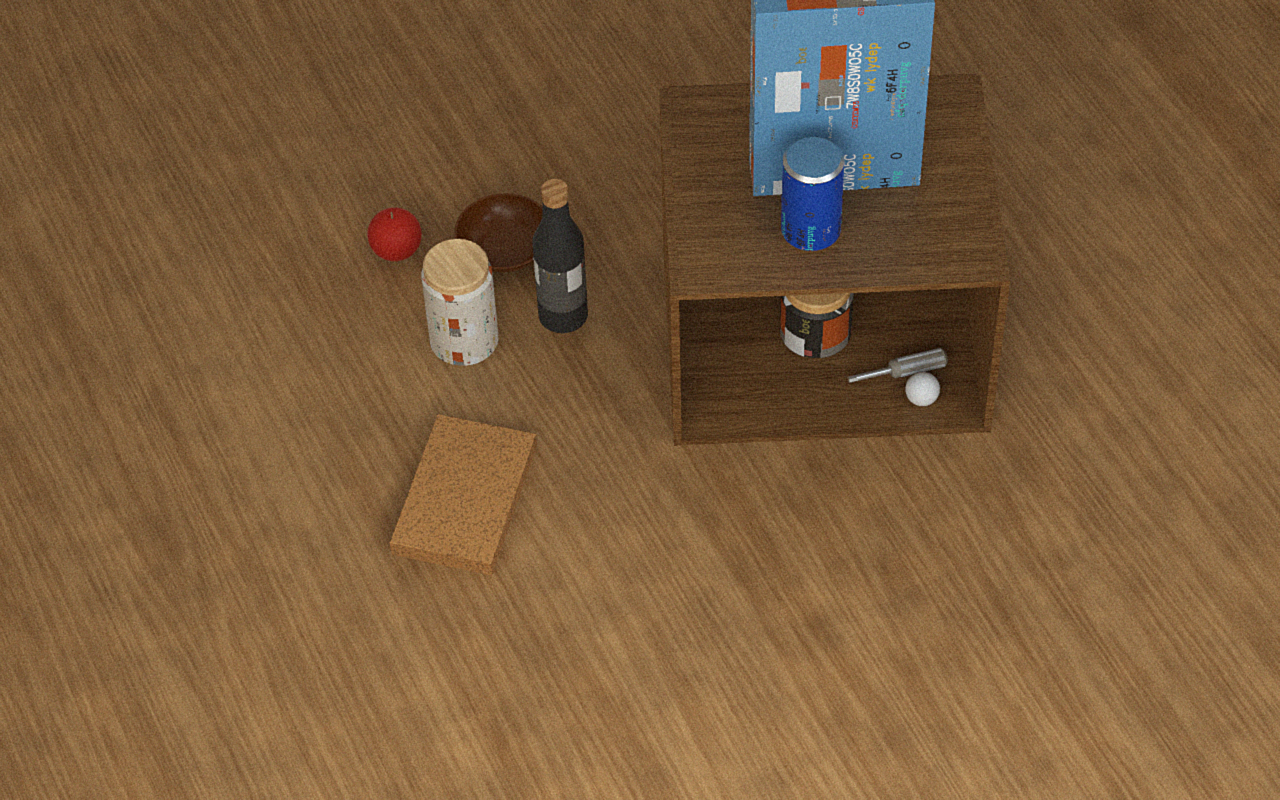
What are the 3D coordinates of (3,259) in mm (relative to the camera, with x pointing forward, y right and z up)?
(3590, -782, 173)

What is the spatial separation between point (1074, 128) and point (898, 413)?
51.0 centimetres

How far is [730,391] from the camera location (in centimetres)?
343.4

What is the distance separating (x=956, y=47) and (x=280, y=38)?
0.876 m

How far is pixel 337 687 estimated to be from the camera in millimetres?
3217

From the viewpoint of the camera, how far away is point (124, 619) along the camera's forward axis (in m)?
3.275

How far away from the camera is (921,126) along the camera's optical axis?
3179 millimetres

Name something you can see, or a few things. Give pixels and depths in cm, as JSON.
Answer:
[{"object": "bowl", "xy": [502, 229], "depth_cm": 359.5}, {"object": "screwdriver", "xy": [908, 365], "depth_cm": 342.3}]

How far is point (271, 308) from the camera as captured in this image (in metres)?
3.535

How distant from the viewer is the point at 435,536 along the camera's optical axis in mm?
3301

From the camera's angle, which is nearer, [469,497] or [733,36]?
[469,497]

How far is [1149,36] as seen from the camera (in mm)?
3768

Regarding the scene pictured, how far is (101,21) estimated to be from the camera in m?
3.825

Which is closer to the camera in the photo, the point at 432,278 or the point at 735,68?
the point at 432,278

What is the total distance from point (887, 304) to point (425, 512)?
621 mm

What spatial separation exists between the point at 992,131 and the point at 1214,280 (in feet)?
1.148

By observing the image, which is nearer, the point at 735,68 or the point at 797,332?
the point at 797,332

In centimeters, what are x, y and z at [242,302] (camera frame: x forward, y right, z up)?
(354.1, -48.2, 11.8)
